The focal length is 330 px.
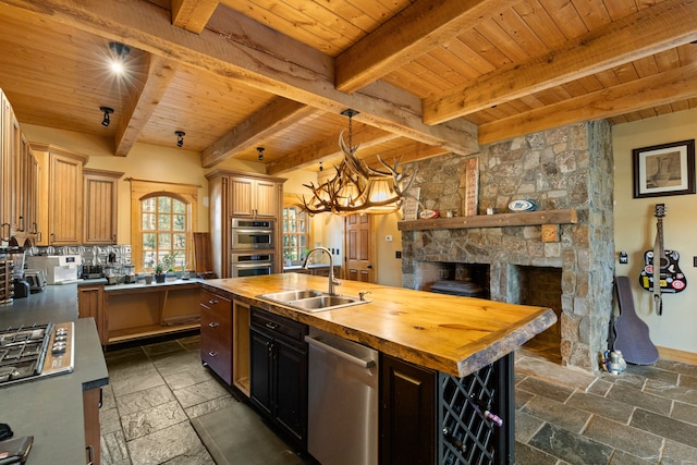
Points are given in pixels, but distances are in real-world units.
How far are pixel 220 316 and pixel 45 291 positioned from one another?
1760 millimetres

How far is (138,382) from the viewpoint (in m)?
3.17

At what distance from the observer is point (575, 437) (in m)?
2.31

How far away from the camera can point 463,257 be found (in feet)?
13.9

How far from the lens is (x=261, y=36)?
2.09 metres

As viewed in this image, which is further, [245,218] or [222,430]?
[245,218]

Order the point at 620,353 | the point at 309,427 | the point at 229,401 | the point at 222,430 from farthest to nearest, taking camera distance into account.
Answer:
the point at 620,353, the point at 229,401, the point at 222,430, the point at 309,427

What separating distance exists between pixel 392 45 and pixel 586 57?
1.36 m

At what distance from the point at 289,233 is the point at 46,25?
4.64m

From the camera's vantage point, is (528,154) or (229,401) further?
(528,154)

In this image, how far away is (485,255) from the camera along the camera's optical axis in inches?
159

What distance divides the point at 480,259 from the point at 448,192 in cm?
103

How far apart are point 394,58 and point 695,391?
3.87m

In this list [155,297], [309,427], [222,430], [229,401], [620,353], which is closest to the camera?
[309,427]

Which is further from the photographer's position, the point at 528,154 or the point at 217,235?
the point at 217,235

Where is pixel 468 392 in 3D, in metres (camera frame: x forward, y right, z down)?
(1.59, 0.58, 0.78)

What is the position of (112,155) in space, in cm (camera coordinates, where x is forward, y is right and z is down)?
(433, -312, -102)

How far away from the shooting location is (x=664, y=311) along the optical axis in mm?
3680

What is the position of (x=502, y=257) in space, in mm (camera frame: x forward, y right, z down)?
(3885, 1827, 297)

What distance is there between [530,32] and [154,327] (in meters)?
5.27

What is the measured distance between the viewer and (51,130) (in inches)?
154

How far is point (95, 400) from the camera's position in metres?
1.39

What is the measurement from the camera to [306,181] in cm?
643
